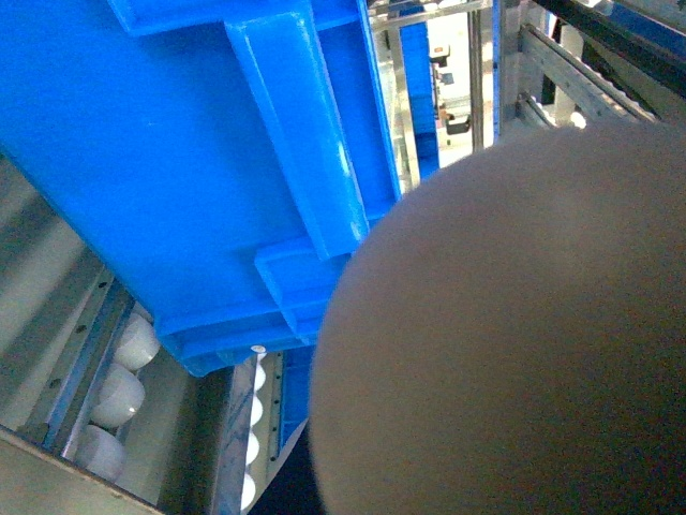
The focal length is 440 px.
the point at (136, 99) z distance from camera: 15.8 cm
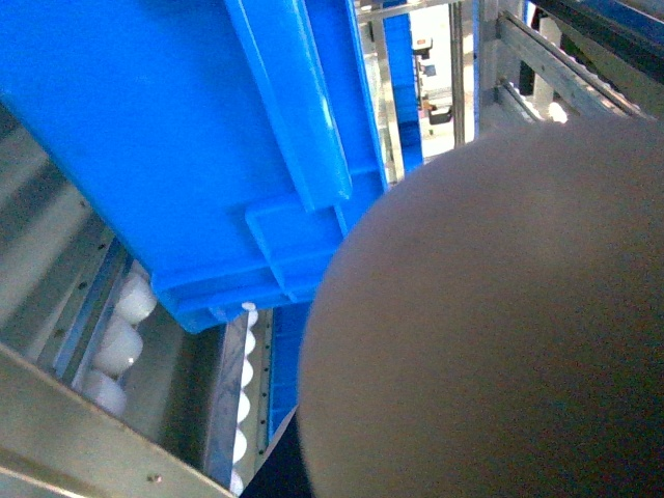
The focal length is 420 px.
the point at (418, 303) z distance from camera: 6.4 cm
